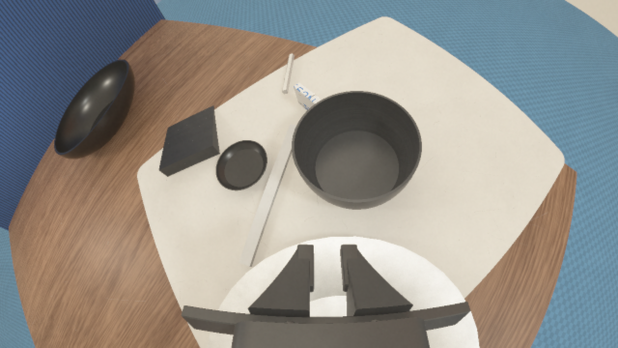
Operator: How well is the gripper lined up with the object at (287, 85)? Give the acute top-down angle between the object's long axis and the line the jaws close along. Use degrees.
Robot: 86°
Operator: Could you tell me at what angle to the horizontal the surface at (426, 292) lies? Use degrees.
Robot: 8°
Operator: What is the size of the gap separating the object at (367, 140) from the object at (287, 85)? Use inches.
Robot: 4 inches
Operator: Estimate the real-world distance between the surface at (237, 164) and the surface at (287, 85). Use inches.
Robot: 5 inches
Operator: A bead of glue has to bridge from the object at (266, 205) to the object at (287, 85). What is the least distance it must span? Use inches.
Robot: 2 inches
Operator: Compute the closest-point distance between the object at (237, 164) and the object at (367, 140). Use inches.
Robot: 2 inches
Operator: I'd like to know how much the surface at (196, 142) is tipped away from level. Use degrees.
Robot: 13°
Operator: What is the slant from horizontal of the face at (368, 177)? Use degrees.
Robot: 0°
